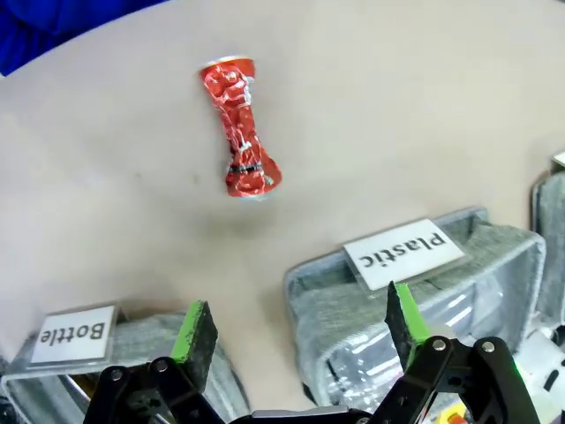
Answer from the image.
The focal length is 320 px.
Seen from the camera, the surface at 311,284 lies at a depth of 331mm.
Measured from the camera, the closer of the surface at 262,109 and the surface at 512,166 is the surface at 262,109.
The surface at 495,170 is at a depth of 358mm.
